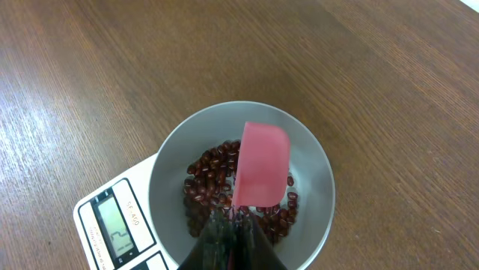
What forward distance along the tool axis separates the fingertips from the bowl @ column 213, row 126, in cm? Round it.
11
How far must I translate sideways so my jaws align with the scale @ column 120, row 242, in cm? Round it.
10 left
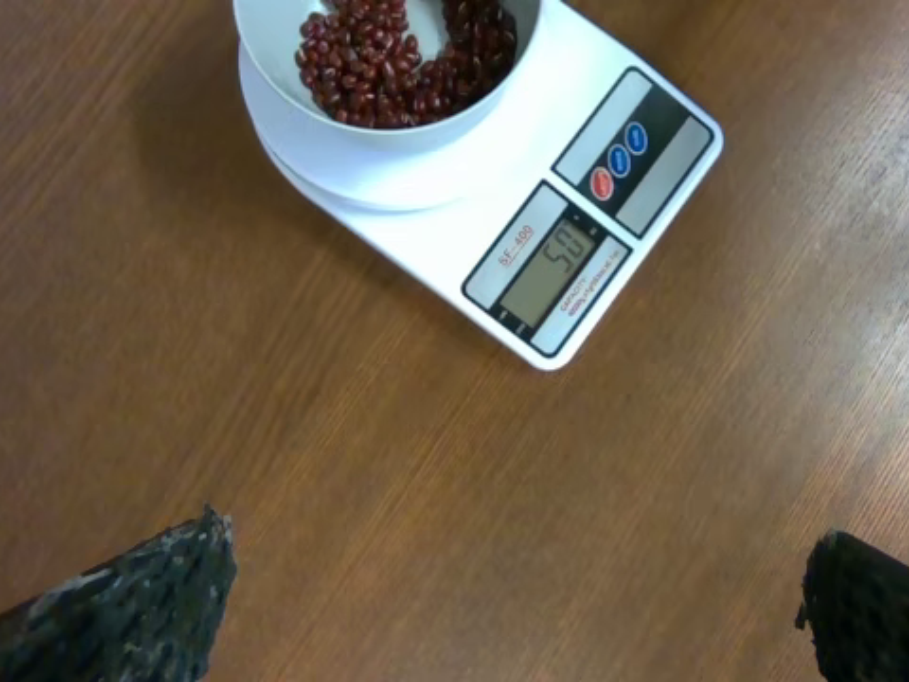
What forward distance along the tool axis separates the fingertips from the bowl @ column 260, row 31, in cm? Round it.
20
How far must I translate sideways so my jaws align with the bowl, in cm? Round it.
11 left
